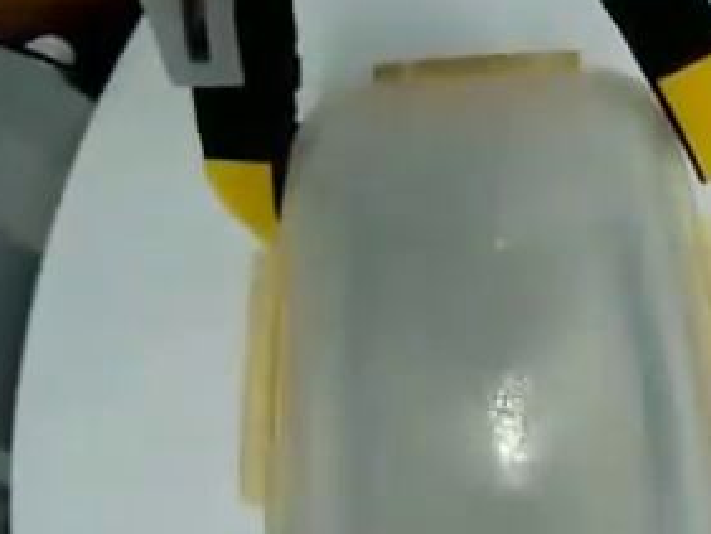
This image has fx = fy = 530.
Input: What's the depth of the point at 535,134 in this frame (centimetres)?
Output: 13.3 centimetres
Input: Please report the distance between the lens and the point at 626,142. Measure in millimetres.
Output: 126 millimetres
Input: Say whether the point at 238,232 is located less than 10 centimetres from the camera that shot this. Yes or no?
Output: no
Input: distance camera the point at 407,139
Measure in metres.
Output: 0.142 metres
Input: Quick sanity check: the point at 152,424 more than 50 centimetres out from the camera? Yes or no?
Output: no
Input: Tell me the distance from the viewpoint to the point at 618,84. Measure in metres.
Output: 0.135 metres
